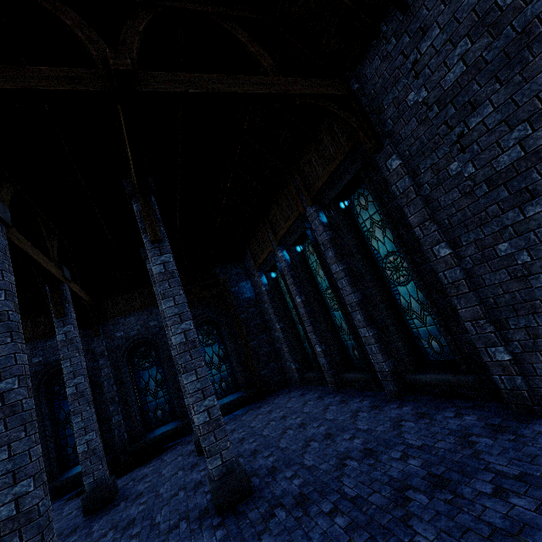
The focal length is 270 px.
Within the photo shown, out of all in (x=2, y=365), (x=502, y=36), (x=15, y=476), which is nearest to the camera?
(x=502, y=36)

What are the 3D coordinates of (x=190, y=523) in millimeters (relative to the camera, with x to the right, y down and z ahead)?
(-1500, 4690, 5027)

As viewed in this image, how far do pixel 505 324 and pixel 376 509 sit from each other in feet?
11.2

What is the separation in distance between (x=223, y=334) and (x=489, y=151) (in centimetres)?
1226

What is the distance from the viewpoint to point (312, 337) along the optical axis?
1012cm

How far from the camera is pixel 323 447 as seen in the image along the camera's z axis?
5934 millimetres

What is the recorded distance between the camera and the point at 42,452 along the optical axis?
390 inches

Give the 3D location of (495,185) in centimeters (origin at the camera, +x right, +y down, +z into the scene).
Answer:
(336, -128, 405)

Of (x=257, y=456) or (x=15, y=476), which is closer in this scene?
(x=15, y=476)

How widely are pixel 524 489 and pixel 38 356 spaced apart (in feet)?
48.2

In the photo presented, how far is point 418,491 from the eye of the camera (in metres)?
3.67

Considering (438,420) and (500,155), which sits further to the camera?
(438,420)

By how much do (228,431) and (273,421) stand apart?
2035mm

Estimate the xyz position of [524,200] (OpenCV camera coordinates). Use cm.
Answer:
(356, -99, 380)

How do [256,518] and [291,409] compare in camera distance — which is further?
[291,409]

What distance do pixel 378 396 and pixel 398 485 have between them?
3881 millimetres

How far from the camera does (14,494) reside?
13.9 feet

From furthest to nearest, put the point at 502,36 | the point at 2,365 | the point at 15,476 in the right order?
the point at 2,365 > the point at 15,476 > the point at 502,36

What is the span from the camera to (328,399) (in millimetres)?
9109

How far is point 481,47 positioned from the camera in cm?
380

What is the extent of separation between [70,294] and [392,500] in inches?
439

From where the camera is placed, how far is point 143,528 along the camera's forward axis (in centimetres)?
552

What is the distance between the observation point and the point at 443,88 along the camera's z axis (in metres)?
4.34
